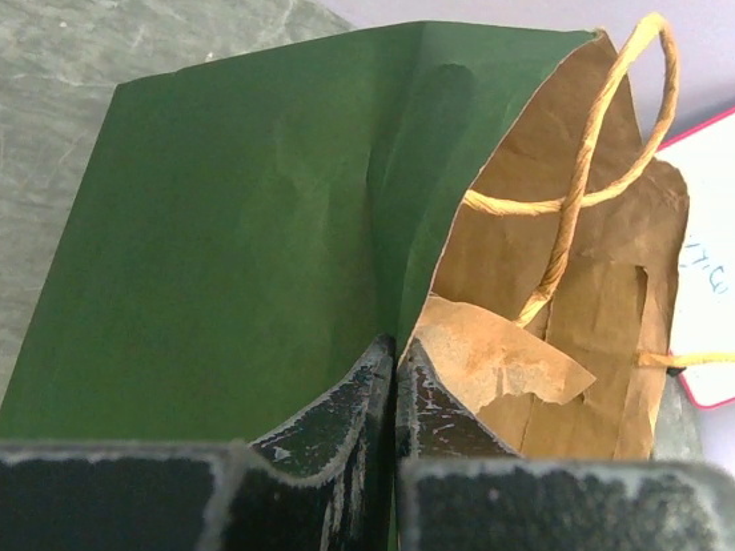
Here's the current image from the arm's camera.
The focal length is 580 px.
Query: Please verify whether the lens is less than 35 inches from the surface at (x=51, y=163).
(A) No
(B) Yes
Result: B
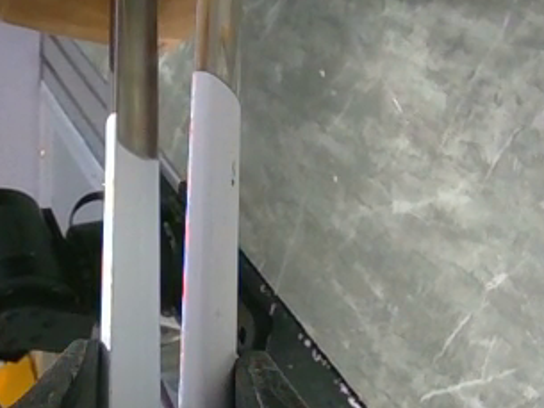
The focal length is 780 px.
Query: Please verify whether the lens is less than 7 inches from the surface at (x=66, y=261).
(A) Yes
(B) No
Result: B
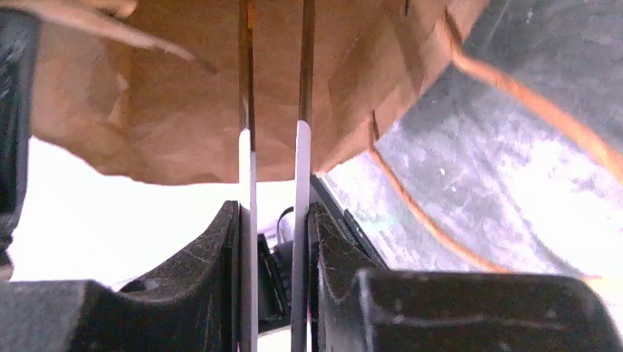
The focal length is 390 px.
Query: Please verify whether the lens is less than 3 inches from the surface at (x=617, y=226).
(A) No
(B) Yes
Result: A
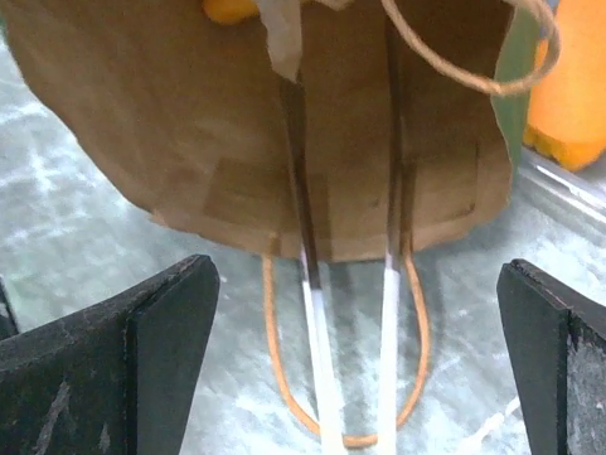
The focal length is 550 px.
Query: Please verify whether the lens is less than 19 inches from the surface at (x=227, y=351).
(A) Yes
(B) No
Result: A
